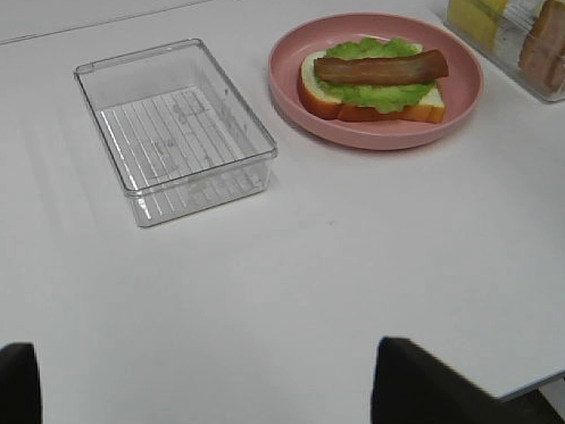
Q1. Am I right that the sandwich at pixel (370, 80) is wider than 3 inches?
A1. Yes.

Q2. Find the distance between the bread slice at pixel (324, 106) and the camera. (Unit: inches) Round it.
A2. 21 inches.

